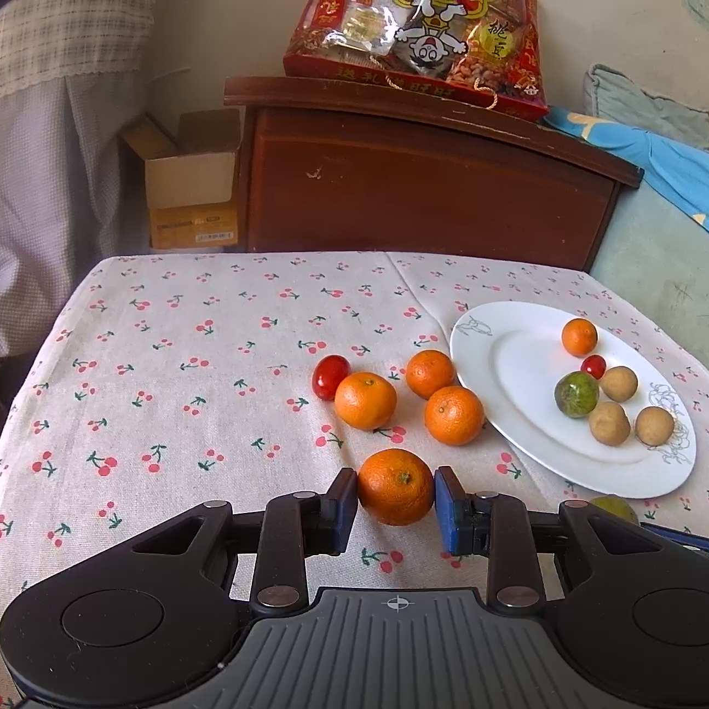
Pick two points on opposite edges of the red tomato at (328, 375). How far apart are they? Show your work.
Real size: about 2.7 cm
Opposite edges: (316, 395), (341, 356)
Size in pixels = sqrt((341 - 316)^2 + (395 - 356)^2) = 46 px
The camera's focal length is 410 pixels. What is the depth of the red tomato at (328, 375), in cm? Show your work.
Distance = focal length * real size / size in pixels = 410 * 2.7 / 46 = 24.1 cm
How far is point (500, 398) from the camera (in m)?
0.243
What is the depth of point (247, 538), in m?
0.089
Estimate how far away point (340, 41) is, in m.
0.416
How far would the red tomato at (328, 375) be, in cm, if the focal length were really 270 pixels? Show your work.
Distance = focal length * real size / size in pixels = 270 * 2.7 / 46 = 15.8 cm
